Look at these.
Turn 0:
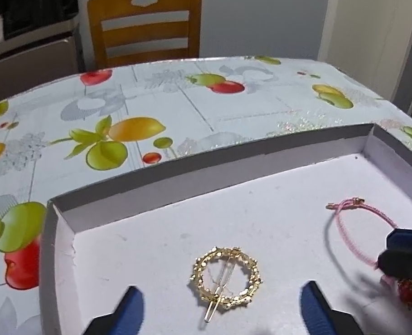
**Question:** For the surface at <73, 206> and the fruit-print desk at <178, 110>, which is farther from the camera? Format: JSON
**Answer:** {"result": "fruit-print desk at <178, 110>"}

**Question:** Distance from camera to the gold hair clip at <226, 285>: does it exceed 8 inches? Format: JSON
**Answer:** {"result": false}

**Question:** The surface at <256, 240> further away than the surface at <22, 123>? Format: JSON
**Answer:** {"result": false}

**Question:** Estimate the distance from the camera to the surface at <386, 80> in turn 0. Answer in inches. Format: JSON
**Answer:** {"result_in": 72.7}

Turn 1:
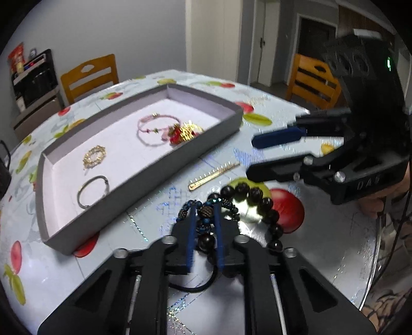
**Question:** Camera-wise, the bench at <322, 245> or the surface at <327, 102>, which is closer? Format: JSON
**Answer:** {"result": "bench at <322, 245>"}

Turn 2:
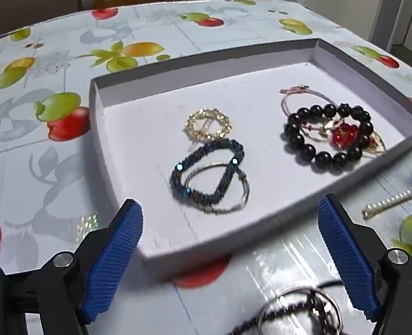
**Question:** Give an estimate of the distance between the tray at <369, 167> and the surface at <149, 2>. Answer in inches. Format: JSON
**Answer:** {"result_in": 43.8}

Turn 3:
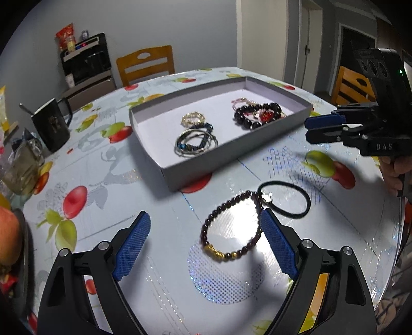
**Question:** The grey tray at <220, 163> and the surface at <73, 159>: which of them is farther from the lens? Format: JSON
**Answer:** {"result": "surface at <73, 159>"}

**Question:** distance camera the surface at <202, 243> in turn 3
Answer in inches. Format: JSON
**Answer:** {"result_in": 5.0}

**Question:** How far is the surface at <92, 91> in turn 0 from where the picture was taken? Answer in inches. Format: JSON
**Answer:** {"result_in": 15.1}

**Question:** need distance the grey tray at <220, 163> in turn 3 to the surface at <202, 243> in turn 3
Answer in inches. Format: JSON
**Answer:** {"result_in": 3.5}

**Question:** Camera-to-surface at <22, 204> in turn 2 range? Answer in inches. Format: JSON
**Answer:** {"result_in": 7.4}

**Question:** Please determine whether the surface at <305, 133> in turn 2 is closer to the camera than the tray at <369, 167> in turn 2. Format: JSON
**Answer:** {"result": false}

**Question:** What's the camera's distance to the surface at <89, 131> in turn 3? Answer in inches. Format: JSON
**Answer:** {"result_in": 11.3}

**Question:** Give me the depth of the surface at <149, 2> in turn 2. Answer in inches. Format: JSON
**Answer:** {"result_in": 39.3}

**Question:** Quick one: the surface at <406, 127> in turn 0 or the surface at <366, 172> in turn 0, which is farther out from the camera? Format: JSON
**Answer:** {"result": "surface at <406, 127> in turn 0"}

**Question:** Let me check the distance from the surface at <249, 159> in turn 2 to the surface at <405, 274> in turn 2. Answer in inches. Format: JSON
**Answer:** {"result_in": 6.7}

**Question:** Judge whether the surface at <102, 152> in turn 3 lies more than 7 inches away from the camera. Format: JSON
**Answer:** {"result": true}

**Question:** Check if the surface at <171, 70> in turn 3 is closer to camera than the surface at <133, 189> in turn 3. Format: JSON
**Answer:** {"result": false}

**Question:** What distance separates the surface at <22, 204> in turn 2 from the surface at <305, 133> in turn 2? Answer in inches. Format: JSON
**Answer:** {"result_in": 10.1}

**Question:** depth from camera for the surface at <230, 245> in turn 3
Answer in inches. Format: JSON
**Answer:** {"result_in": 4.8}

